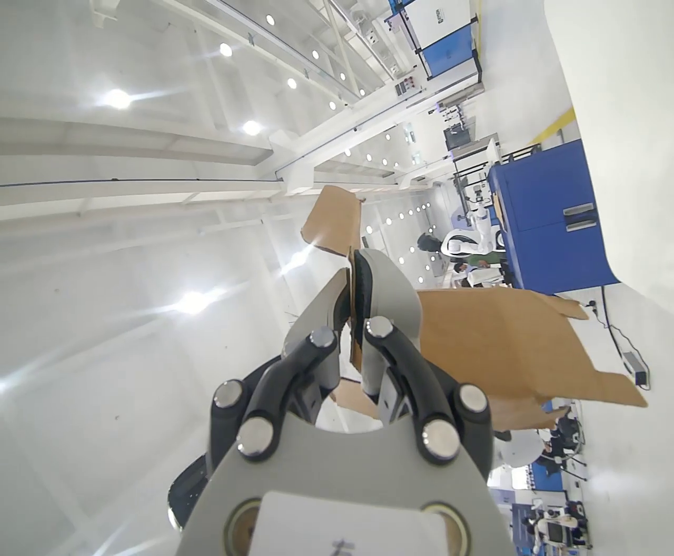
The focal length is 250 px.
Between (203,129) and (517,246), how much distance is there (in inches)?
166.97

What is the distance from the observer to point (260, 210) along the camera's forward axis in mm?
4636

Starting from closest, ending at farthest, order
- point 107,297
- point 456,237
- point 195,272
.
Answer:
point 456,237
point 107,297
point 195,272

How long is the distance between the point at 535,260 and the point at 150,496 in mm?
4217

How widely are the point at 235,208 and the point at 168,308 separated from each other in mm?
1950

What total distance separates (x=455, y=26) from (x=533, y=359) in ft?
19.02

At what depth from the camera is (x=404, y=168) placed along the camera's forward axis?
755.0 cm

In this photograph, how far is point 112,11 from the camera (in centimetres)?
238.9

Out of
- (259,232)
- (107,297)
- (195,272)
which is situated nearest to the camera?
(107,297)

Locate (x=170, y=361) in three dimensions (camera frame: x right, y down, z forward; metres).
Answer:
(-2.192, 1.233, 3.034)

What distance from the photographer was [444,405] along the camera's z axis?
0.207 ft

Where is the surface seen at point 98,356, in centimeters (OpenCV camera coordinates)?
(-273.1, 101.8, 254.5)

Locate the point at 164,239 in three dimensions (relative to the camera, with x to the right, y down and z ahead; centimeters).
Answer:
(-248.5, -33.9, 334.3)

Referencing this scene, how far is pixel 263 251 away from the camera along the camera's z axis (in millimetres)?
4439

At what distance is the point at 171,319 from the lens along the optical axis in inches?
124.60

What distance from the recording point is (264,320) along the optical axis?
4.09 m

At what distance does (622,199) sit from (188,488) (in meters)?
0.95

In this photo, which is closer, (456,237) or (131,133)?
(456,237)

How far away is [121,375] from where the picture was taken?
8.716 feet

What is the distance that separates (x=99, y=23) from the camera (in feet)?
7.84

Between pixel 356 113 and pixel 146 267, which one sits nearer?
pixel 146 267

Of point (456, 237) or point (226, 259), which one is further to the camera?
point (226, 259)

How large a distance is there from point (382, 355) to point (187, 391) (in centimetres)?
393.9
